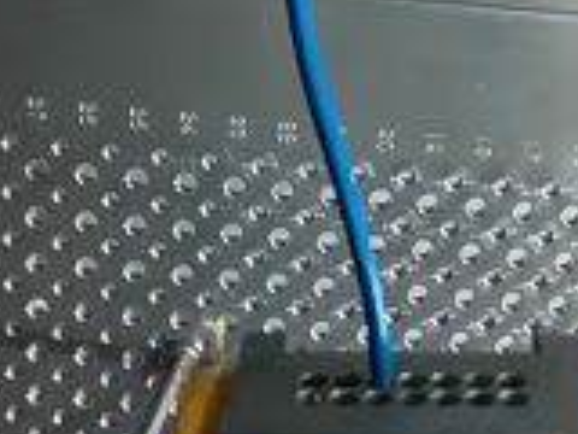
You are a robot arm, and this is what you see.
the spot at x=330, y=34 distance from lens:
429 mm
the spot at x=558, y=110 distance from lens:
429 mm
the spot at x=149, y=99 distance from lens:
443 mm
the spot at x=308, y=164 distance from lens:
447 mm
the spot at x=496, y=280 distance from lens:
454 mm
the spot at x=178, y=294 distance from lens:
465 mm
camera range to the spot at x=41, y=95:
447 mm
